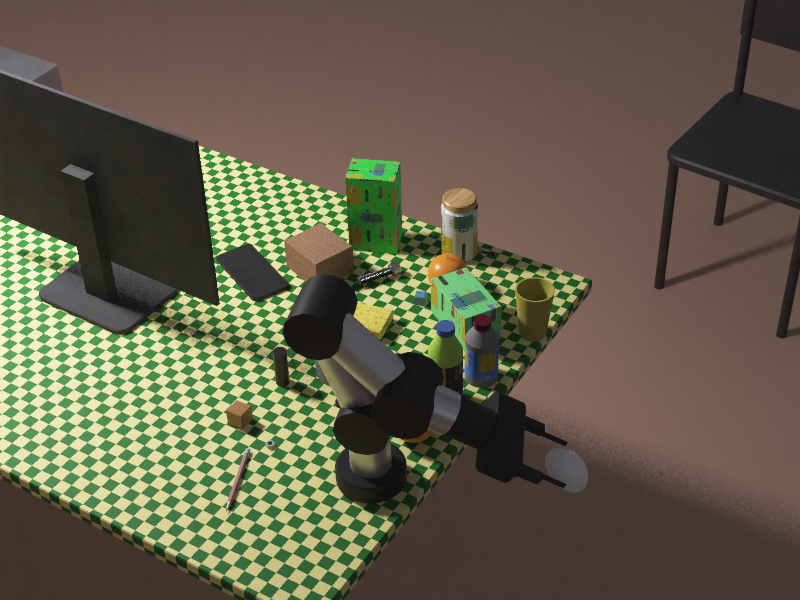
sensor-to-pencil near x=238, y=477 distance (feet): 7.2
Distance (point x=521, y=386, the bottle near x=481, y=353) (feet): 4.7
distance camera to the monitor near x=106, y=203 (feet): 7.9
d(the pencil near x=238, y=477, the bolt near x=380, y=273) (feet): 1.8
